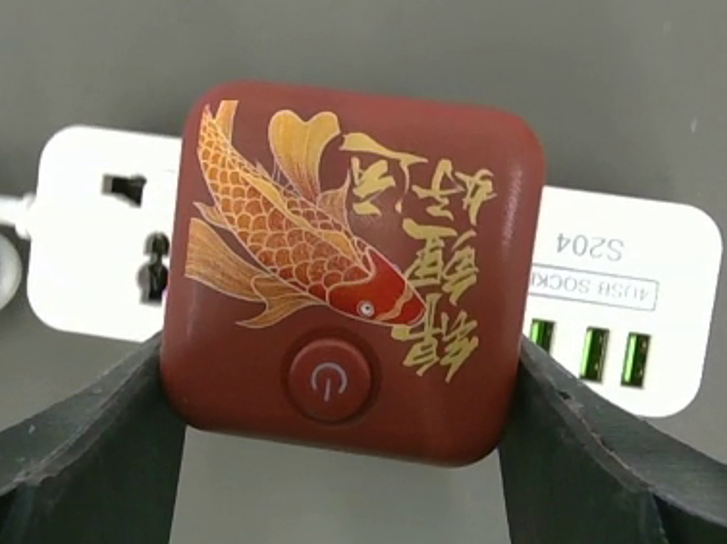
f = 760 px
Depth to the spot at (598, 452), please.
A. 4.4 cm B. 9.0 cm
B

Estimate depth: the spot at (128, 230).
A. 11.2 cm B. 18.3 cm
B

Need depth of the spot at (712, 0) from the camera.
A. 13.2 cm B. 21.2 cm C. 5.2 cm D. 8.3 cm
B

